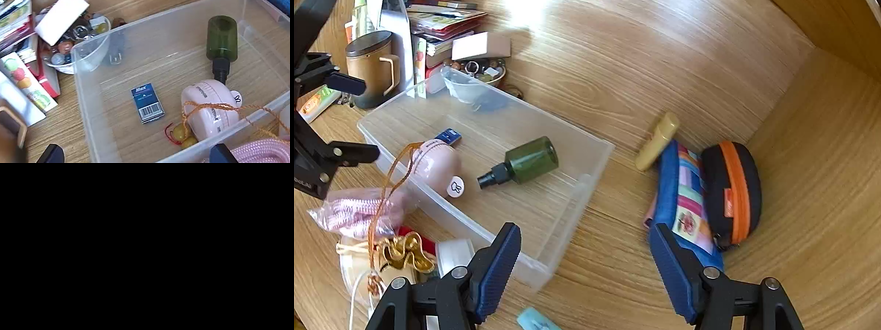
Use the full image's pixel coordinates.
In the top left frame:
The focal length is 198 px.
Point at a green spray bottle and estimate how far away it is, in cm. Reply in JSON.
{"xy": [221, 39], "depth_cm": 22.0}
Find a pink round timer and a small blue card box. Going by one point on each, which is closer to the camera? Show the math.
Pink round timer: pixel (203, 120), depth ≈ 15.3 cm
Small blue card box: pixel (147, 103), depth ≈ 23.0 cm
Comparison: 15.3 < 23.0
Answer: pink round timer
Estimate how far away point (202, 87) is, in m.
0.170
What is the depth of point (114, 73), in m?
0.272
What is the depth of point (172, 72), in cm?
26.4
